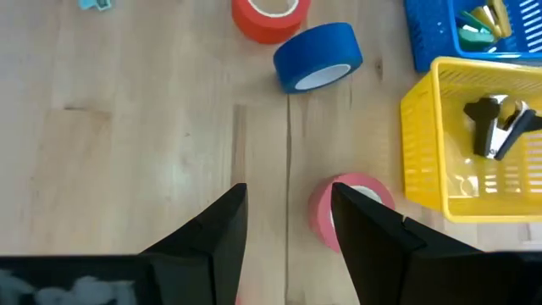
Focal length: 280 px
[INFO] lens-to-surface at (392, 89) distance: 24.7 cm
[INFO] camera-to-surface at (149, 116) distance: 20.6 cm
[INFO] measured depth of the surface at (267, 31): 21.3 cm
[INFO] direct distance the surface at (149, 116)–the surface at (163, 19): 7.9 cm
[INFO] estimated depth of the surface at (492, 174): 25.1 cm
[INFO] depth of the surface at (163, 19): 21.8 cm
